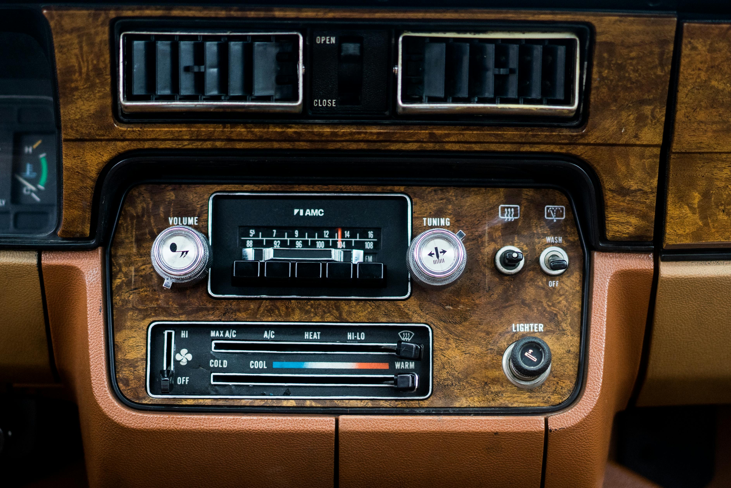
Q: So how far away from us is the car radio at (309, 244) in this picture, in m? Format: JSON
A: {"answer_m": 0.380}
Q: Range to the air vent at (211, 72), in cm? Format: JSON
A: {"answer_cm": 35.6}
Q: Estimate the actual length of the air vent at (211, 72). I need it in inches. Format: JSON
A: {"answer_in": 3.8}
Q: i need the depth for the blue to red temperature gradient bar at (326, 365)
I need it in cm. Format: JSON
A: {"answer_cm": 37.6}
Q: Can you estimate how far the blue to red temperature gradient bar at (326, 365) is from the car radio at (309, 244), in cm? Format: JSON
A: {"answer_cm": 6.7}
